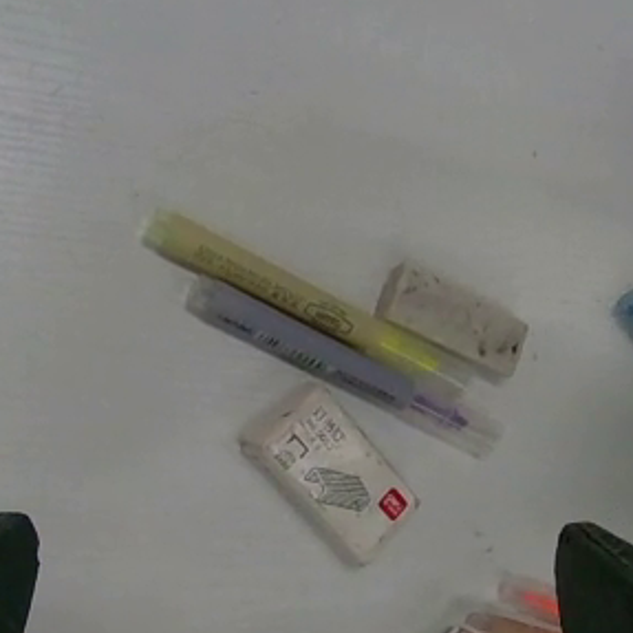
If the photo is revealed on screen with an upward wipe, which of the white eraser at (329,470) or the grey eraser at (453,318) shows up first? the white eraser
If someone pokes the right side of the white eraser at (329,470) from the camera's perspective, does it slide closer or farther with respect to the grey eraser at (453,318)? farther
Looking at this photo, which side of the grey eraser at (453,318) holds the white eraser at (329,470), right or left? left
